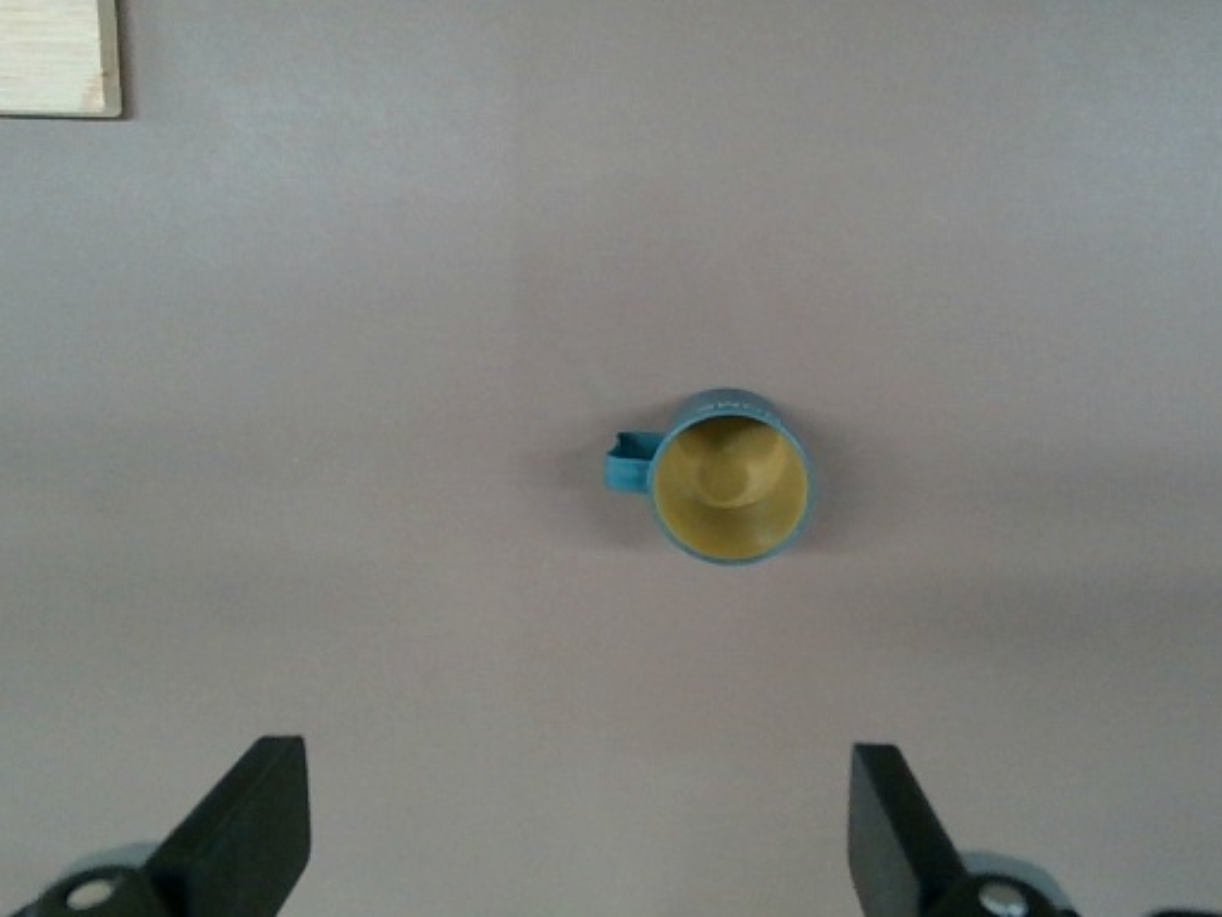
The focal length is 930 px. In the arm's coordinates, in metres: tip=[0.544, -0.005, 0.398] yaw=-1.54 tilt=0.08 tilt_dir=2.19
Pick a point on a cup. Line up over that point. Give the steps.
Cup: pixel (726, 485)
Going straight down, the gripper lands at: (663, 444)
Offset right in the image ≈ 0.034 m
Offset up in the image ≈ -0.040 m
Image right, in the arm's axes = (cos(yaw), sin(yaw)) = (cos(-1.54), sin(-1.54)) = (0.031, -1.000)
Image up, in the arm's axes = (-sin(yaw), cos(yaw)) = (1.000, 0.031)
Move = offset right * image right + offset up * image up = 0.034 * (0.031, -1.000) + (-0.040) * (1.000, 0.031) = (-0.039, -0.035) m
New position = tip + move = (0.544, -0.005) + (-0.039, -0.035) = (0.505, -0.040) m
Distance to move = sqrt((-0.039)^2 + (-0.035)^2) = 0.052 m
Already lined up (within 0.02 m)? 0.052 >= 0.02, so no
